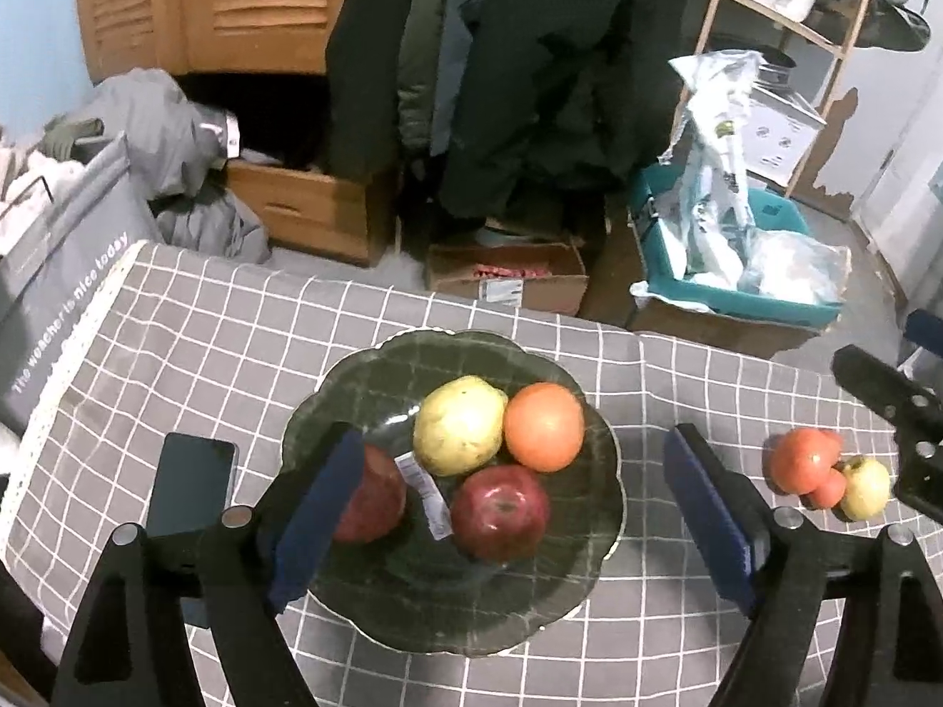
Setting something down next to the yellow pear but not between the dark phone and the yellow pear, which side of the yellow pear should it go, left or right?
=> right
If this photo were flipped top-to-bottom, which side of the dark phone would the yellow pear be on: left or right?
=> right
